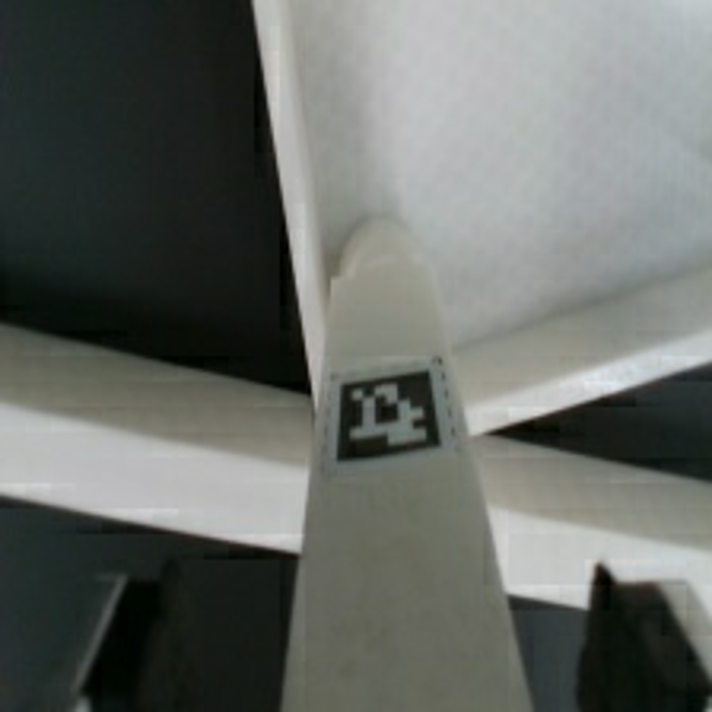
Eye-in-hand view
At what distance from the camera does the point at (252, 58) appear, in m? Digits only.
0.166
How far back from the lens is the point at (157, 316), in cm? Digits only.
18.7
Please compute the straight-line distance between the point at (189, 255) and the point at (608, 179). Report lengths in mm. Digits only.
149
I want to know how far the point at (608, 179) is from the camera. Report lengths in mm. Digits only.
176
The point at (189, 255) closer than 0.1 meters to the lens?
nope
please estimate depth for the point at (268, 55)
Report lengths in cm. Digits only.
13.9
